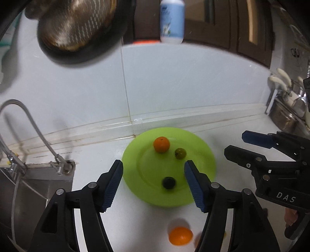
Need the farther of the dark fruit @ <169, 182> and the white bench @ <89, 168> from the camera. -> The white bench.
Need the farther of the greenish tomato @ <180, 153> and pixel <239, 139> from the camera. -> Pixel <239, 139>.
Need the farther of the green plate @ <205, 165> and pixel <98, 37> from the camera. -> The green plate @ <205, 165>.
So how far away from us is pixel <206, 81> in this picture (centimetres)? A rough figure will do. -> 30 centimetres.
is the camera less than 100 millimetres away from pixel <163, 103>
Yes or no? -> No.
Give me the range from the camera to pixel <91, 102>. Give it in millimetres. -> 269 millimetres.
